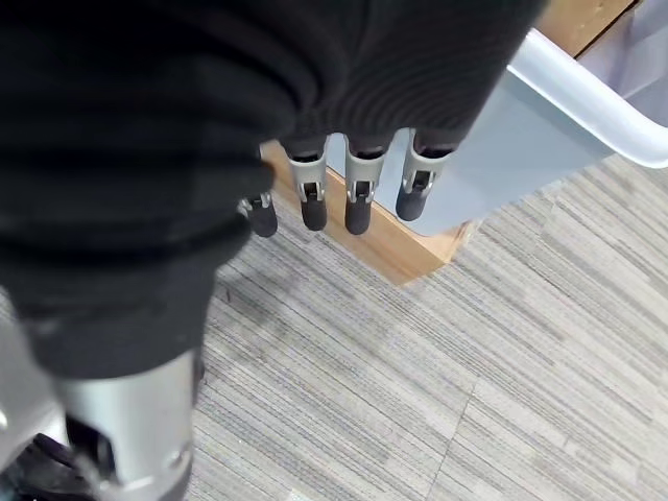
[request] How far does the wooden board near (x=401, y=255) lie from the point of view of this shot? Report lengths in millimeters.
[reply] 608
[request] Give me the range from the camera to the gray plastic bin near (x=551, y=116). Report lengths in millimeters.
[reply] 298
